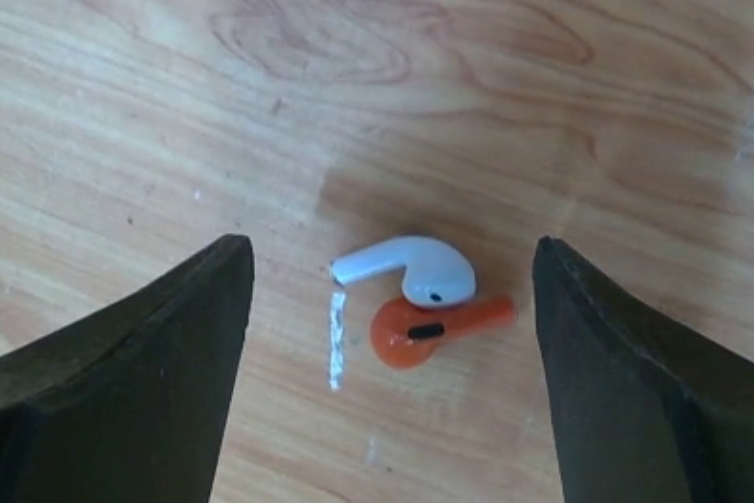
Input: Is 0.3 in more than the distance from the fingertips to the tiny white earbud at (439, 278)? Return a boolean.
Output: False
